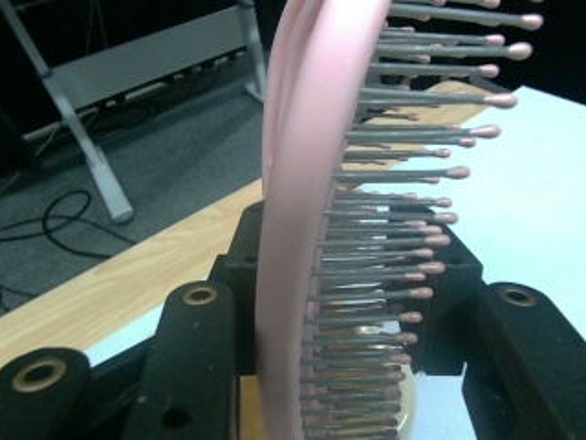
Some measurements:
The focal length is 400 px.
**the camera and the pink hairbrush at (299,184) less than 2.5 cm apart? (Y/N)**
N

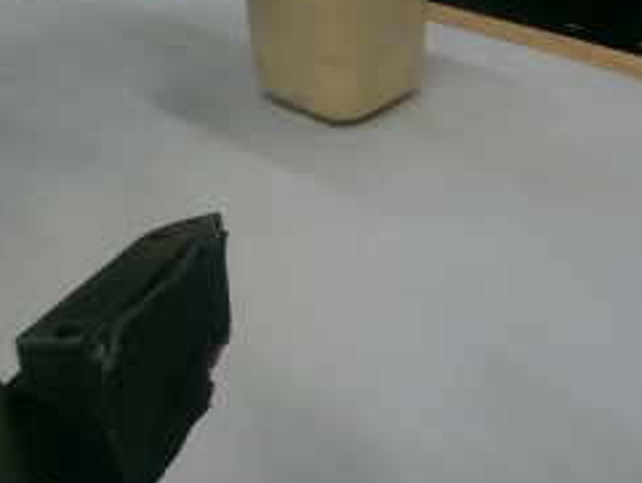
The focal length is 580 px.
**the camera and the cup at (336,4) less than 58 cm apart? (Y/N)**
Y

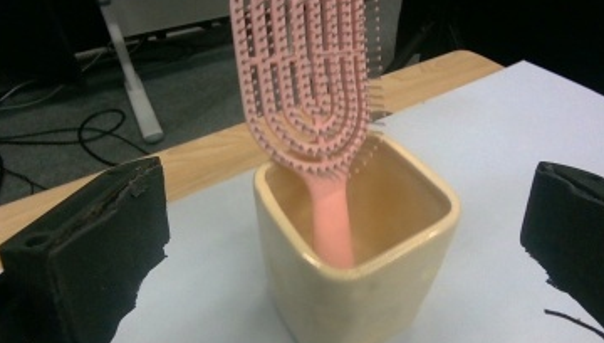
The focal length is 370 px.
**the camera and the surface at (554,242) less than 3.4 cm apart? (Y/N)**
N

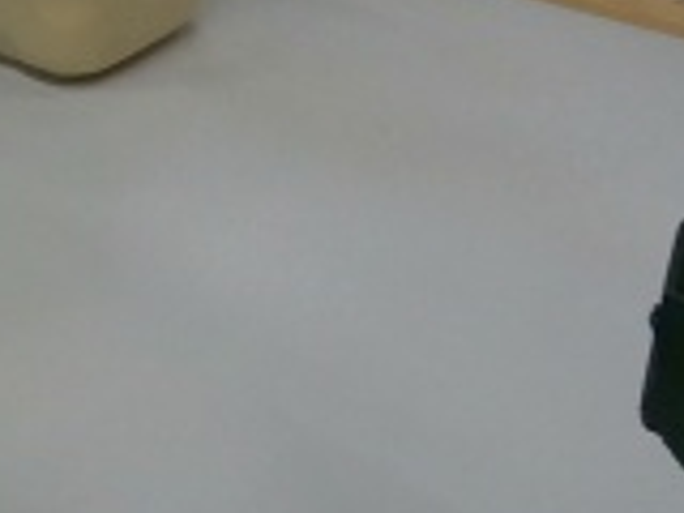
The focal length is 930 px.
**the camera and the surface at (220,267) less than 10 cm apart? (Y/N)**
N

